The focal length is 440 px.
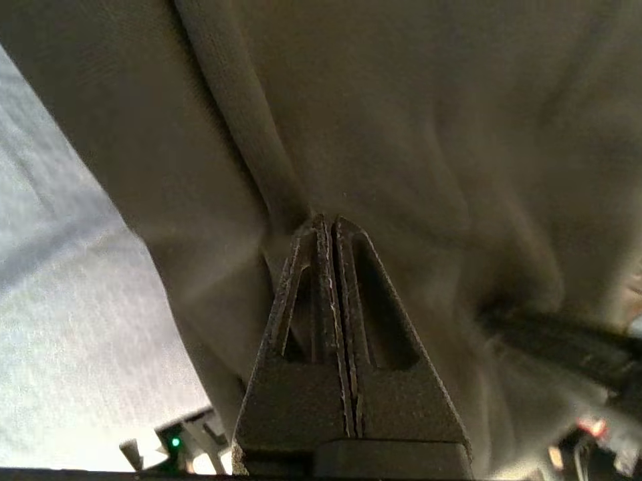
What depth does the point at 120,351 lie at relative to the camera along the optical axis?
22.6 centimetres

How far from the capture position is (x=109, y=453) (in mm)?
252

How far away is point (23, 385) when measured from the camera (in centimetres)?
21.1

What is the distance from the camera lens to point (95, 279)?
198mm

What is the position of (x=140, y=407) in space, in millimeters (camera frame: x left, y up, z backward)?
(107, -100, -250)

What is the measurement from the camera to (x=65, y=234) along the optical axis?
18.3 cm

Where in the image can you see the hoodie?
(431, 133)

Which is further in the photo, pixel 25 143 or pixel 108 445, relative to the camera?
pixel 108 445

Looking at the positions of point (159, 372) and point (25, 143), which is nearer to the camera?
point (25, 143)

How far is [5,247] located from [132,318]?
0.068 meters

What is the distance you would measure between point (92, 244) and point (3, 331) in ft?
0.202

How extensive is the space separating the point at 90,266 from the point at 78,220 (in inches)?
0.95

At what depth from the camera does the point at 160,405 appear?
0.254 m

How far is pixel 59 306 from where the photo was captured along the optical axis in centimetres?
19.6

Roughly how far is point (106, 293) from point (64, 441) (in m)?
0.106

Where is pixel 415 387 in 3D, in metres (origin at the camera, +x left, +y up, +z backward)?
(-0.017, -0.027, -0.079)

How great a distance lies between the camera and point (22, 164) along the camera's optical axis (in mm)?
164
